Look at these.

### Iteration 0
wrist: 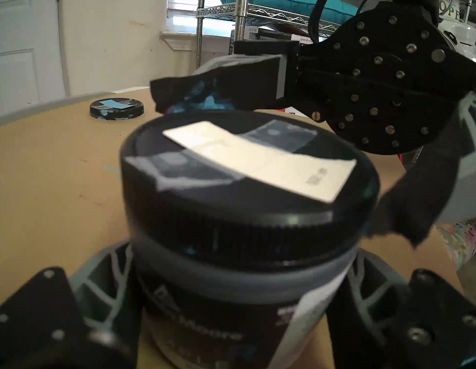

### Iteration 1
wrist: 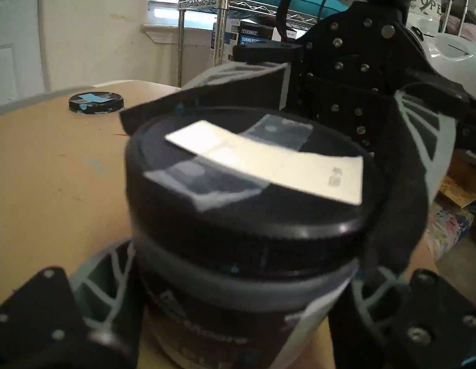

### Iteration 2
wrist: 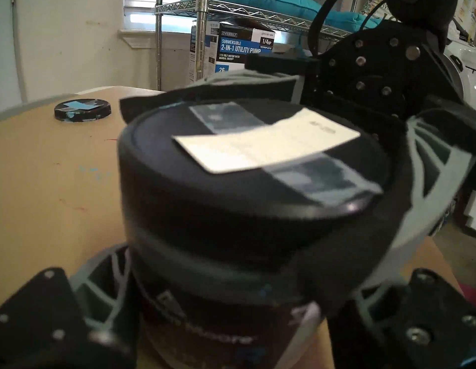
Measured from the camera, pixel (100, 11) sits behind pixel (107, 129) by 517 mm.
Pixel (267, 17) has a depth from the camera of 650 mm.
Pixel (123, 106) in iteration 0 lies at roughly 314 mm from the camera.
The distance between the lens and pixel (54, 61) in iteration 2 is 786 mm.
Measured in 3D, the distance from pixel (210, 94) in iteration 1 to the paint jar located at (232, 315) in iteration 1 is 77 mm.
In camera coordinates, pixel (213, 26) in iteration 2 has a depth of 641 mm.
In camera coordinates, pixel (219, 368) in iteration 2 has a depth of 68 mm.
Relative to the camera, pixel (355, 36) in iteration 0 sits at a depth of 127 mm.
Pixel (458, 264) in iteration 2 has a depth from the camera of 1181 mm.
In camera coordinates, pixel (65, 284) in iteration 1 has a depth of 64 mm.
